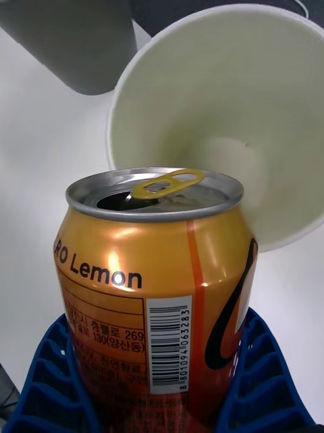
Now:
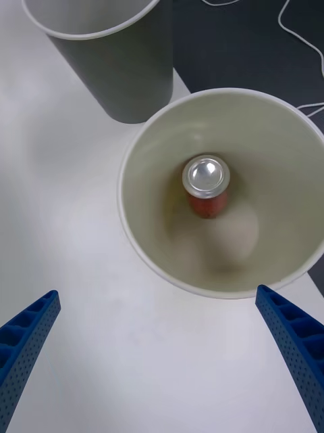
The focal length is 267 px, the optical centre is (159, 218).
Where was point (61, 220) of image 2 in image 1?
[62, 206]
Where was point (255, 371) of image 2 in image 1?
[295, 310]
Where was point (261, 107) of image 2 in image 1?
[261, 13]
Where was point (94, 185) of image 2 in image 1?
[87, 162]
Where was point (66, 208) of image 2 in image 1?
[64, 193]
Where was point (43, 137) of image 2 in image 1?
[20, 124]
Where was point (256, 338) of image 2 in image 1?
[290, 278]
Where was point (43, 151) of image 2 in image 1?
[25, 139]
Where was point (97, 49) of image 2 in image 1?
out of view
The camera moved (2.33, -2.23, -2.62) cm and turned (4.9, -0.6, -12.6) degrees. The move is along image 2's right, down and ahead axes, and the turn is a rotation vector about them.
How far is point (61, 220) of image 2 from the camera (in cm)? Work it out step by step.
Match in image 1: (62, 206)
Lens distortion: small
Corrected for the turn = (62, 206) rotated by (-4.9, 0.6, 12.6) degrees = (68, 208)
Disparity in y = 208 − 220 = -12 px
Pixels from centre = 208 − 218 = -10 px
Depth = (focal length × move down − pixels from centre × move ahead) ÷ disparity = (267 × (-2.23) − (-10) × (-2.62)) ÷ (-12) = (-595.41 − 26.2) ÷ (-12) = -621.61 ÷ (-12) = 51.8 cm
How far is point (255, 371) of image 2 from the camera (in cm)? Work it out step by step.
Match in image 1: (295, 310)
Lens distortion: small
Corrected for the turn = (295, 310) rotated by (-4.9, 0.6, 12.6) degrees = (277, 366)
Disparity in x = 277 − 255 = 22 px
Pixels from centre = 277 − 159 = 118 px
Depth = (focal length × move right − pixels from centre × move ahead) ÷ disparity = (267 × 2.33 − 118 × (-2.62)) ÷ 22 = (622.11 − (-309.16)) ÷ 22 = 931.27 ÷ 22 = 42.3 cm
